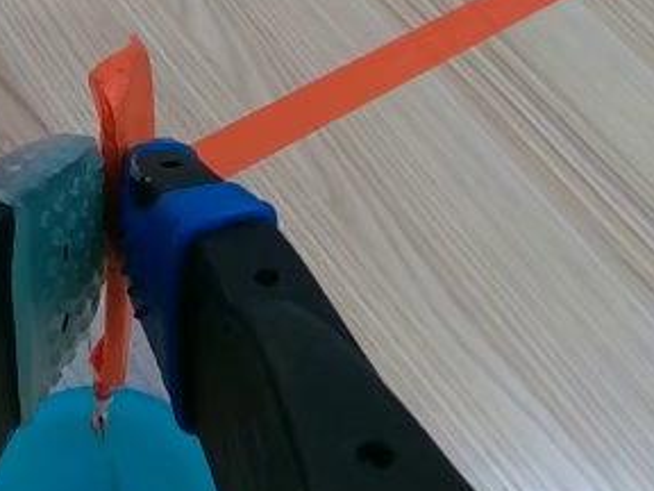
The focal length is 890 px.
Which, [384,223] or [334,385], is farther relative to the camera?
[384,223]

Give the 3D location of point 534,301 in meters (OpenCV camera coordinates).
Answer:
(0.076, 0.020, 0.348)

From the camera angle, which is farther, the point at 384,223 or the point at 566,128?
the point at 566,128

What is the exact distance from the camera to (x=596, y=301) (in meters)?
0.354

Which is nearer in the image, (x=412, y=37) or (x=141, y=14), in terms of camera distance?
(x=141, y=14)

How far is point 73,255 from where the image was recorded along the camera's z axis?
0.117m

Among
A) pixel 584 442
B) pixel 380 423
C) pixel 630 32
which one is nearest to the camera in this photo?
pixel 380 423

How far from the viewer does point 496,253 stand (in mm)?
353

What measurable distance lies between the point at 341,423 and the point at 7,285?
1.76 inches

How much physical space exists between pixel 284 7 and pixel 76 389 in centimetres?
19.6

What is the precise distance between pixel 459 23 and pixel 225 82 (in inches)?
4.44

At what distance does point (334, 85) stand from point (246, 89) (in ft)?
0.123

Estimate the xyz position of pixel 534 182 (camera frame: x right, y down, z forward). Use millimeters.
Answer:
(82, -26, 371)

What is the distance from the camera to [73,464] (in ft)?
0.852

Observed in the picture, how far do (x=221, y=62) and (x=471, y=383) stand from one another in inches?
6.22

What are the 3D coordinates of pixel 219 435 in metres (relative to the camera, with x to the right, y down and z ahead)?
(-0.012, 0.020, 0.095)

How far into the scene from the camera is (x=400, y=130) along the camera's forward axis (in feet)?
1.205

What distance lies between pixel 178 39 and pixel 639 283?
0.673 feet

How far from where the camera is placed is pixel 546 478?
319 mm

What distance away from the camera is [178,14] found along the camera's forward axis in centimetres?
36.8

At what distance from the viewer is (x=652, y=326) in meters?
0.355

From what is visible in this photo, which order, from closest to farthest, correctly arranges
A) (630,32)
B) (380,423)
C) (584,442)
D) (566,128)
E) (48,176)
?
(380,423), (48,176), (584,442), (566,128), (630,32)

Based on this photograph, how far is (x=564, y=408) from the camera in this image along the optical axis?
0.332 m
